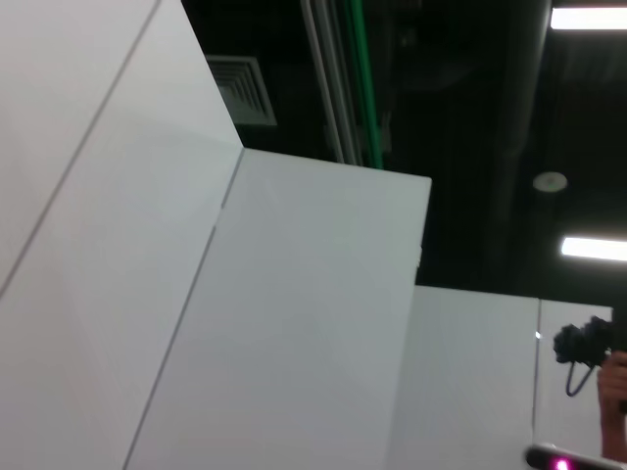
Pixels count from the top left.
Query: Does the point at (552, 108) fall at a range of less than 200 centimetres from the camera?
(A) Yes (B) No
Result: (B)
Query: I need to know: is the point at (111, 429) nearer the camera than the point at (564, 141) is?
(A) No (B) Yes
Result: (B)
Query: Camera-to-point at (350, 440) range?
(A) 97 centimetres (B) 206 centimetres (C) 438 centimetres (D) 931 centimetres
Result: (A)
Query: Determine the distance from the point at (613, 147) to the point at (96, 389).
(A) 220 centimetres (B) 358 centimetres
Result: (B)
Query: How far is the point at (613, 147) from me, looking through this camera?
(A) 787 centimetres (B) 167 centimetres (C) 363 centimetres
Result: (C)
